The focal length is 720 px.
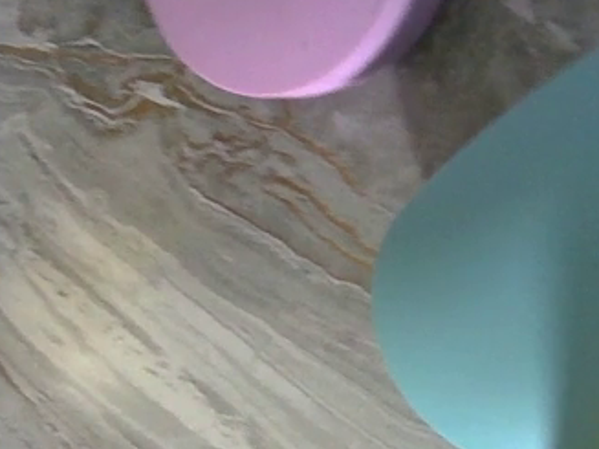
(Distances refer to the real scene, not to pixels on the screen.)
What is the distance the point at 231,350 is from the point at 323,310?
0.075 ft

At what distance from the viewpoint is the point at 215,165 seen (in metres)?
0.129

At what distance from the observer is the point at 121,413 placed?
0.156m

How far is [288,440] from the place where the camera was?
135 mm

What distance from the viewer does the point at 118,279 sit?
14.8 cm

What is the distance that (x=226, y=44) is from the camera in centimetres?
9.3

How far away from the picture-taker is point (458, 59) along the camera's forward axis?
10.4 cm

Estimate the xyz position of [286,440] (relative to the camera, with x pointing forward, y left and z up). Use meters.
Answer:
(0.135, 0.002, -0.041)

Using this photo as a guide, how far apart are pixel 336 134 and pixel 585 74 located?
4.8 centimetres

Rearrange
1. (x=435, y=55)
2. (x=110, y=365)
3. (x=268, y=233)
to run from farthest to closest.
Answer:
(x=110, y=365) > (x=268, y=233) > (x=435, y=55)

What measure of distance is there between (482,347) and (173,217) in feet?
0.235

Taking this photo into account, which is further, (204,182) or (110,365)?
(110,365)

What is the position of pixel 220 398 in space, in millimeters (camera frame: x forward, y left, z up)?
(141, 16, -34)

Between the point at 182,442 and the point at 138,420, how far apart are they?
1.2cm

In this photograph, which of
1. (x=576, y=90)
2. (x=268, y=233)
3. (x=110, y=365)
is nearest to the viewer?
(x=576, y=90)

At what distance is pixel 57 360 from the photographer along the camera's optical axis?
0.163 m

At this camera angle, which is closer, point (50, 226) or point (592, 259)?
point (592, 259)

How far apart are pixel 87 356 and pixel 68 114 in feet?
0.175

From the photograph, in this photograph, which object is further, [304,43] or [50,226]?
[50,226]

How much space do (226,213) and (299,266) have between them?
0.017 meters

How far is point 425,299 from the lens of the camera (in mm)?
87

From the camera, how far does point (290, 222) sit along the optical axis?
0.406 feet

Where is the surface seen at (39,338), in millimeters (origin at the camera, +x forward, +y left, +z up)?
(165, 61, -26)
